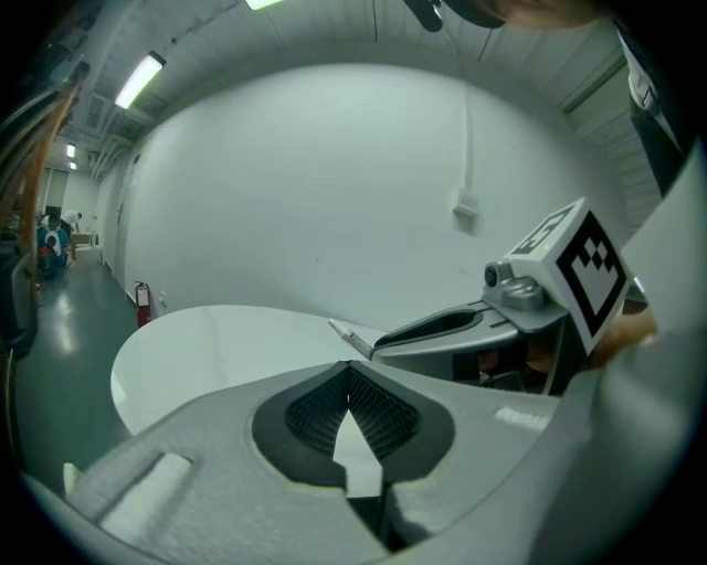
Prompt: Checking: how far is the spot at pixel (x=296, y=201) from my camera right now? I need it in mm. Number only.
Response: 673

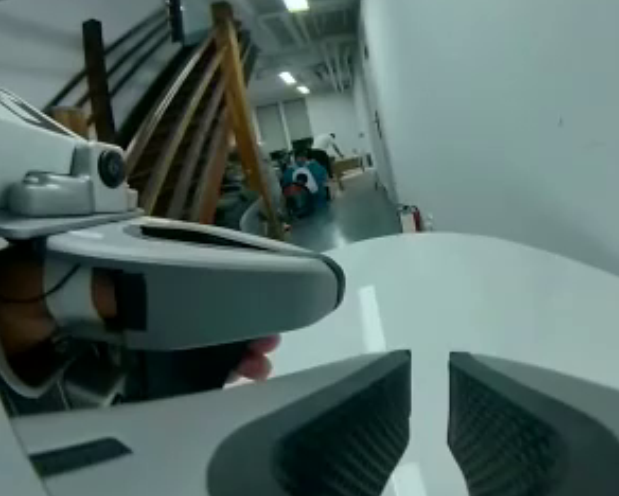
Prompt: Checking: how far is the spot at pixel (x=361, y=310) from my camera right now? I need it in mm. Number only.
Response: 546

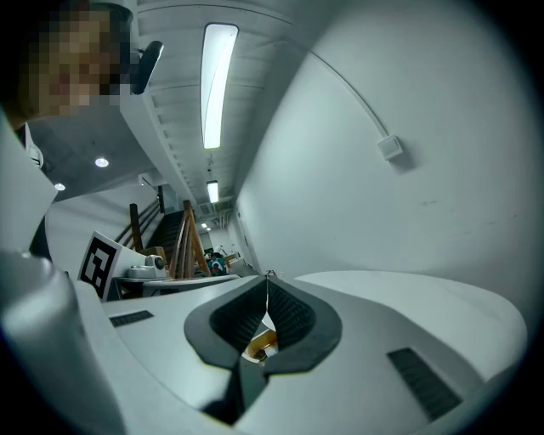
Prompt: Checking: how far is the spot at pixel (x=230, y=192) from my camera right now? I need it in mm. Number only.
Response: 3602

